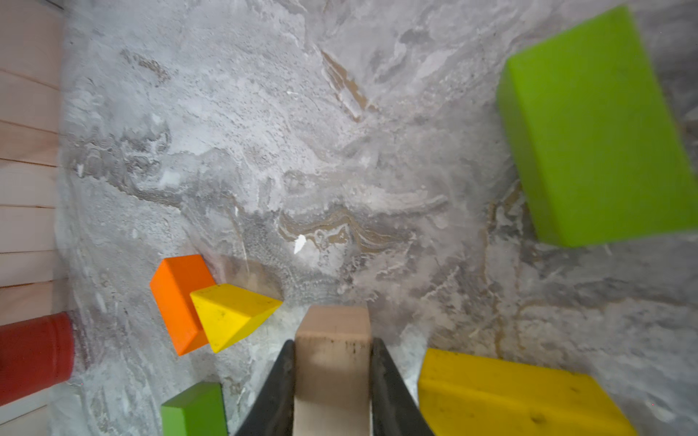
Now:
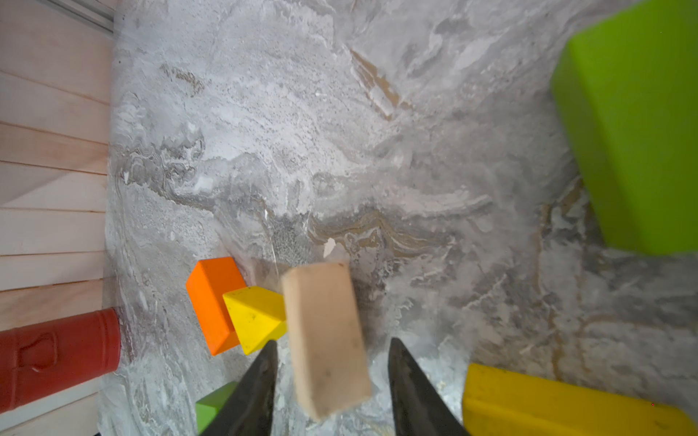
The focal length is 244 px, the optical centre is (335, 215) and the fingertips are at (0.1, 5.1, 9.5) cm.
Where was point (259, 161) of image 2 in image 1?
[230, 157]
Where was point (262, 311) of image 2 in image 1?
[231, 308]
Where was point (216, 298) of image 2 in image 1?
[183, 297]
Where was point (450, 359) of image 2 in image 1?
[411, 346]
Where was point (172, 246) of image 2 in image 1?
[135, 244]
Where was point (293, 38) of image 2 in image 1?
[265, 34]
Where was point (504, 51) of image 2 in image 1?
[459, 64]
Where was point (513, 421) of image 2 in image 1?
[459, 395]
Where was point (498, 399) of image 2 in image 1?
[448, 378]
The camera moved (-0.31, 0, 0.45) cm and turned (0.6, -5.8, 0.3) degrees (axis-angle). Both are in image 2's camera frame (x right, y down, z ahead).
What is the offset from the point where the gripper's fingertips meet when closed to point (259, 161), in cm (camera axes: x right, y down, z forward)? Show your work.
In image 1: (230, 157)
Lens distortion: small
With the camera's turn undone = (230, 157) rotated by (-0.6, 5.8, -0.3) degrees = (258, 162)
Disparity in x = 258 − 259 = -1 px, too small to triangulate
Estimated depth ≈ 19.3 cm
Right of the camera ≈ -5.9 cm
Down from the camera ≈ -3.9 cm
From the fingertips = (right, down, depth) − fingertips = (-5.9, -3.9, 19.3) − (0.1, 5.1, 9.5) = (-6.0, -9.0, 9.8) cm
Between the fingers? no
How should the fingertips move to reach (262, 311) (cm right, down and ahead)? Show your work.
In image 1: (231, 308)
Lens distortion: small
With the camera's turn undone = (231, 308) rotated by (-0.6, 5.8, -0.3) degrees = (259, 308)
Disparity in x = 259 − 262 = -3 px, too small to triangulate
Estimated depth ≈ 14.5 cm
Right of the camera ≈ -4.3 cm
Down from the camera ≈ 5.3 cm
From the fingertips = (right, down, depth) − fingertips = (-4.3, 5.3, 14.5) − (0.1, 5.1, 9.5) = (-4.4, 0.2, 5.0) cm
Between the fingers? no
